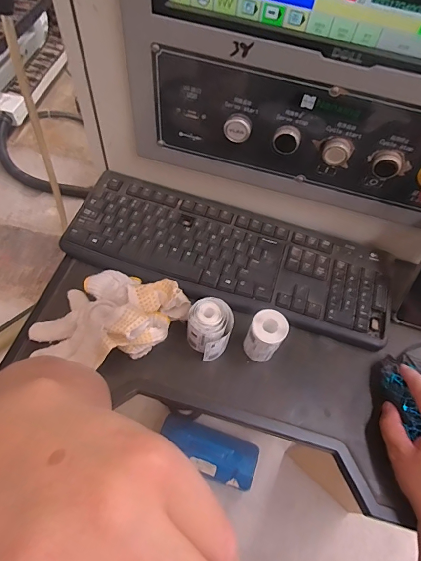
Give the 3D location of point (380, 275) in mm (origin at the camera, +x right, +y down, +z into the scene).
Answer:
(229, -6, 505)

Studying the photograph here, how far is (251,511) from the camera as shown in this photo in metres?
1.33

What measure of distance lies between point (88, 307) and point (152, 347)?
8.7 cm

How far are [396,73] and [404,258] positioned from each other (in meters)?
0.27

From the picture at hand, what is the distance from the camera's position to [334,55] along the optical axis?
0.34m

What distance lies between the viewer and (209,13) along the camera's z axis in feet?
1.12

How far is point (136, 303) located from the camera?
42.7 cm

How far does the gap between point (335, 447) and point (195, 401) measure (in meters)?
0.16

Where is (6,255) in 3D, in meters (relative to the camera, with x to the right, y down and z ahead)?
(-0.945, -0.118, 1.733)

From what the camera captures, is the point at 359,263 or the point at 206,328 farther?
the point at 359,263

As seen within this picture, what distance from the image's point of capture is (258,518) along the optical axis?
1.32 m

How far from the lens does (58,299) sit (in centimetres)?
47.5

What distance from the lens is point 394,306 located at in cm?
49.0

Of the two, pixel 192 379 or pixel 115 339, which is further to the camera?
pixel 192 379

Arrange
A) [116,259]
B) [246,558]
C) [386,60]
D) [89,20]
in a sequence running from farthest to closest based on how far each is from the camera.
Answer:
1. [246,558]
2. [116,259]
3. [89,20]
4. [386,60]

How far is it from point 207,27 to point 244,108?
8.2 centimetres

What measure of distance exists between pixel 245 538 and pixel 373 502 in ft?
3.66

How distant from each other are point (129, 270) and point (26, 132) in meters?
2.06

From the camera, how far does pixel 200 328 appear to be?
0.41 m

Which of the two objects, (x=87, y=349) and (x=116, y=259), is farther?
(x=116, y=259)

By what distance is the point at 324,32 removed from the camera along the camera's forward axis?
327 millimetres

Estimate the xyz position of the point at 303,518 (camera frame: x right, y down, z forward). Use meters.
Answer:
(0.330, 0.848, 1.329)

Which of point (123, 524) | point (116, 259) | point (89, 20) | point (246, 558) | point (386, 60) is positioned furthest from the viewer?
point (246, 558)
